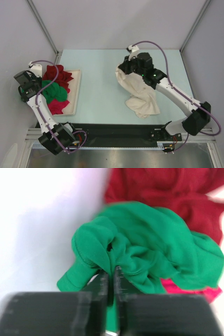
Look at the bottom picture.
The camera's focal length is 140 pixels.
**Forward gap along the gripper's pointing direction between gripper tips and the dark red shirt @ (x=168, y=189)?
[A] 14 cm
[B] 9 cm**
A

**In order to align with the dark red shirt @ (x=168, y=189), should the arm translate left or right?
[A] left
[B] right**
B

